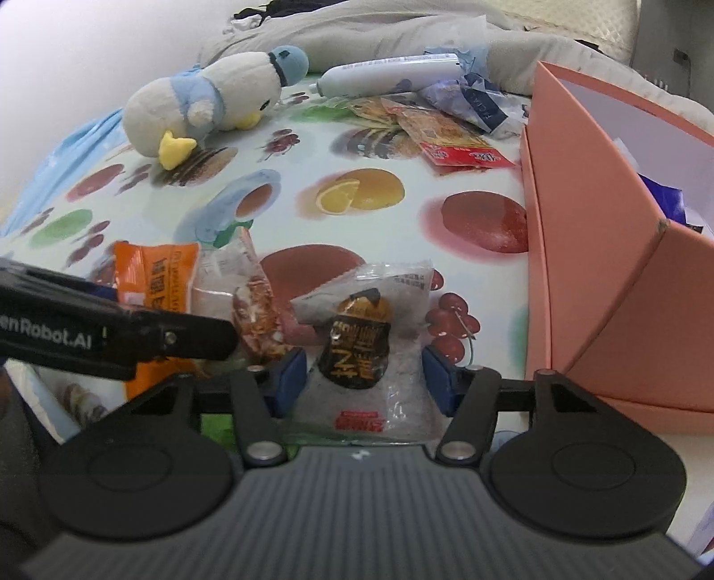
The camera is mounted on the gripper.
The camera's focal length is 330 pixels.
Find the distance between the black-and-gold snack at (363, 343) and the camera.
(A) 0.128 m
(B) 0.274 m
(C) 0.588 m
A
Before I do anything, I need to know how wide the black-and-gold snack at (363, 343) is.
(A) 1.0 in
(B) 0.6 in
A
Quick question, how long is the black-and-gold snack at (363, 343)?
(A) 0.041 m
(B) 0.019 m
A
